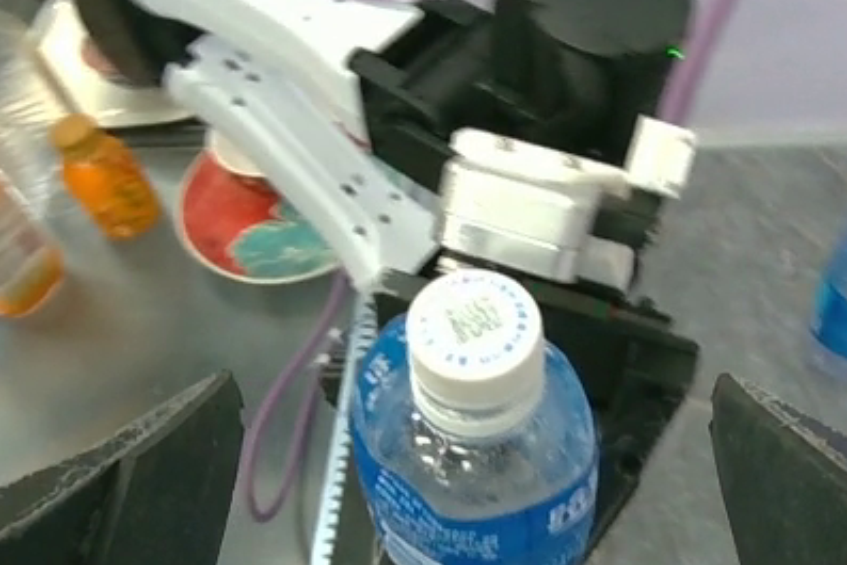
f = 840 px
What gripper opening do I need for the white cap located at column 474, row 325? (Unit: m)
0.028 metres.
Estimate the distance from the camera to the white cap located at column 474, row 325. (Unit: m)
0.178 metres.
